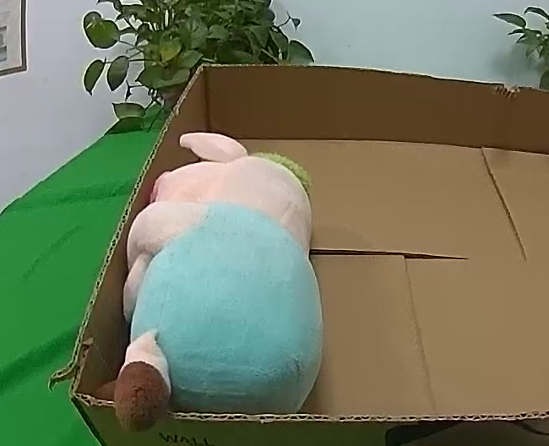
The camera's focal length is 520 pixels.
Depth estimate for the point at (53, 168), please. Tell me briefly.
Approximately 142.9 centimetres.
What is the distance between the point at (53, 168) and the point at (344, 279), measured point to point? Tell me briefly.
Around 130.5 centimetres, point to point.
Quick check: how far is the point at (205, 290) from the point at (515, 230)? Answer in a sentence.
I'd say 28.2 centimetres.
